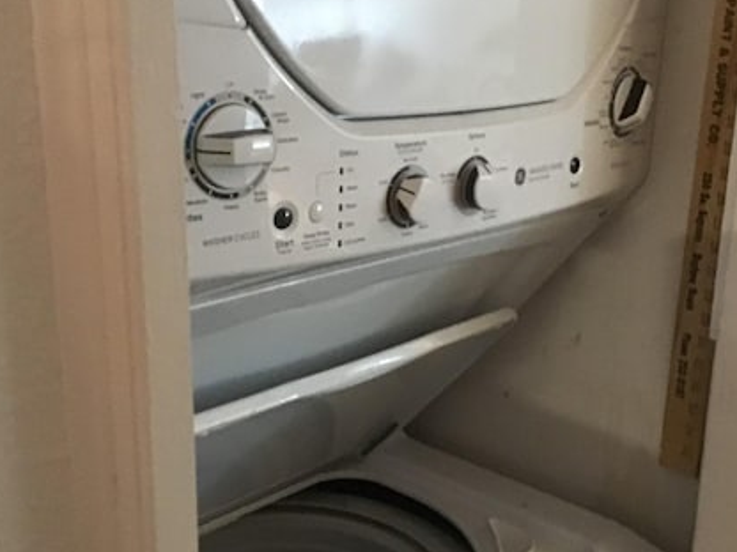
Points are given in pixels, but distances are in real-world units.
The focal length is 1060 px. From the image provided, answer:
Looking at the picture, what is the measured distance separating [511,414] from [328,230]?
0.70m

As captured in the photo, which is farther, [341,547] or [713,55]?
[341,547]

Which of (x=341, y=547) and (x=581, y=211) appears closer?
(x=581, y=211)

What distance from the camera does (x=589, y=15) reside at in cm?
114

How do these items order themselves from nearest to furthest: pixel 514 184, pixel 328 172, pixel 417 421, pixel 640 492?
pixel 328 172
pixel 514 184
pixel 640 492
pixel 417 421

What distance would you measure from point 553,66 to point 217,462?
1.92ft

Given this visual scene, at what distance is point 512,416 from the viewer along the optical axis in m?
1.57

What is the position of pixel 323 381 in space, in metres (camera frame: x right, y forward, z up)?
(-0.05, 1.18, -0.12)

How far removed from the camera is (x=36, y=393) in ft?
1.76

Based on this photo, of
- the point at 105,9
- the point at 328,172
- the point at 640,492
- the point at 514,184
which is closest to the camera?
the point at 105,9

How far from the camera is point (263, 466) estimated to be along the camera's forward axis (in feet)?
4.39

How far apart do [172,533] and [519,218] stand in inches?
26.6

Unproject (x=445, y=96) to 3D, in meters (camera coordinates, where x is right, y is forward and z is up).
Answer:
(0.07, 1.02, 0.17)

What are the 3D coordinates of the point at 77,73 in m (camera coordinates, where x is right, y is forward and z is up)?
(-0.13, 0.49, 0.09)

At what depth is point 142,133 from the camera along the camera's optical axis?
50 cm

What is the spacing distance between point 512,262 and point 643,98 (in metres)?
0.25

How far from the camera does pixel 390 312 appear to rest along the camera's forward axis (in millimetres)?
1231

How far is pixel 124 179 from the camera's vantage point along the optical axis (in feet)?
1.64

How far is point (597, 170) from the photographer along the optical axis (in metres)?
1.23

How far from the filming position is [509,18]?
1048 millimetres

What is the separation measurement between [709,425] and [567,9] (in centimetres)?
53

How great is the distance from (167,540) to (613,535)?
0.98 metres

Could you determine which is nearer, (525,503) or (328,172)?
(328,172)
